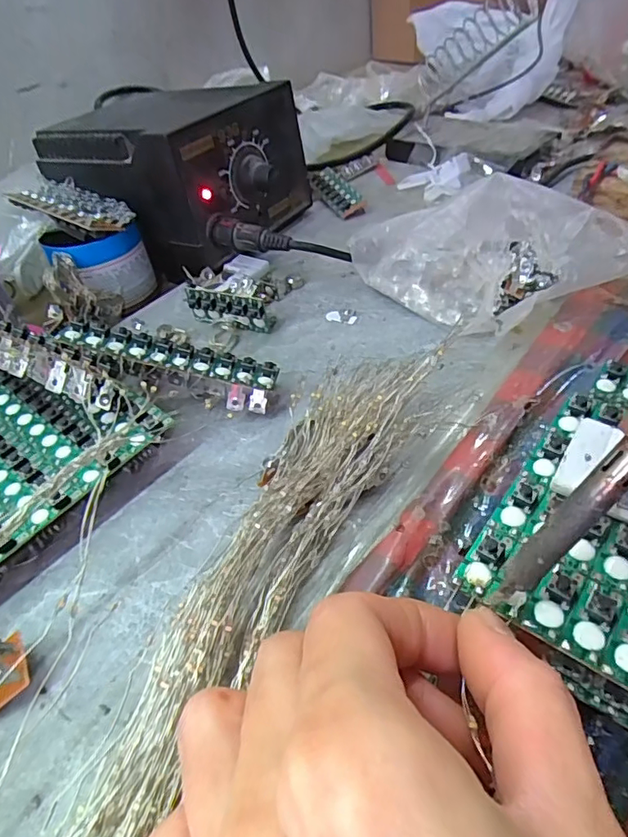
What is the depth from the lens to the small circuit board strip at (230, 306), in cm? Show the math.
Edges: (186, 302), (274, 317)
Physical span across the view ≈ 4.8 cm
Apparent span = √((274 - 186)² + (317 - 302)²) = 89 px
Focal length ≈ 530 px
Depth = focal length · physical span / apparent span = 530 · 4.8 / 89 = 28.6 cm
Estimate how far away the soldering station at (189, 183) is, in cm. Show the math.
Edges: (42, 174), (308, 176)
Physical span across the view ≈ 17.6 cm
Apparent span = √((308 - 42)² + (176 - 174)²) = 266 px
Depth = focal length · physical span / apparent span = 530 · 17.6 / 266 = 35.1 cm
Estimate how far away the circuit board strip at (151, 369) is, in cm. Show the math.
Edges: (54, 338), (272, 392)
Physical span across the view ≈ 9.8 cm
Apparent span = √((272 - 54)² + (392 - 338)²) = 225 px
Depth = focal length · physical span / apparent span = 530 · 9.8 / 225 = 23.1 cm
